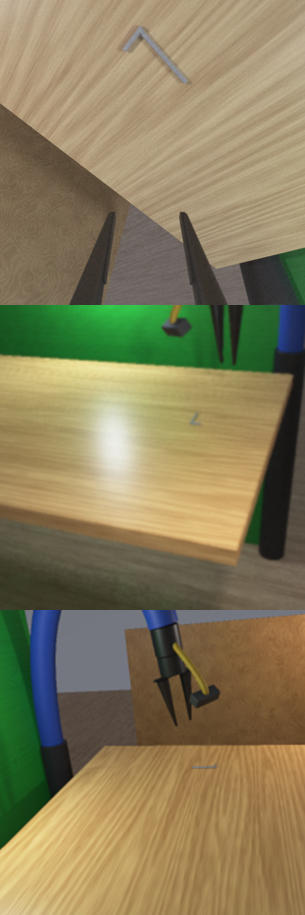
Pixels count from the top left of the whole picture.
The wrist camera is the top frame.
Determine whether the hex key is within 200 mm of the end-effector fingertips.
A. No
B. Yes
B
